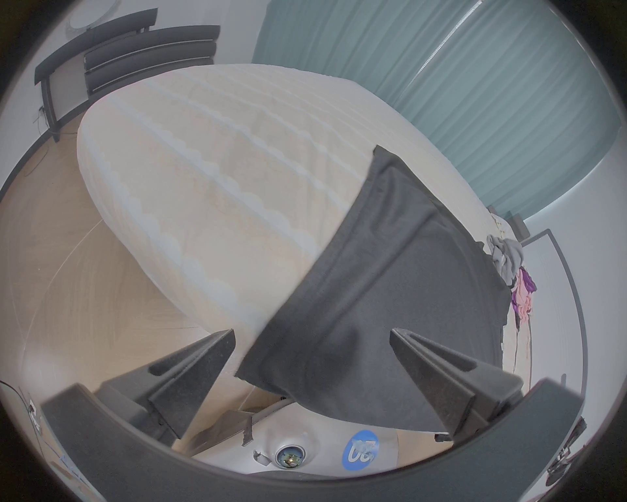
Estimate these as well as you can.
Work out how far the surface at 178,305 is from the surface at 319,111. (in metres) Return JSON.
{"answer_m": 0.396}
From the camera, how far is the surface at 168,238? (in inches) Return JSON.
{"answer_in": 4.2}
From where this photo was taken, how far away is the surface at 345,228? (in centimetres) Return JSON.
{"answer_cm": 17.2}
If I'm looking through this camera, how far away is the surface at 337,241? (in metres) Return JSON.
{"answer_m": 0.162}
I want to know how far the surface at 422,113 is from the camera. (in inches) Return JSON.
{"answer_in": 40.1}
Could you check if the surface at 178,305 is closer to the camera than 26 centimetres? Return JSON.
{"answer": true}
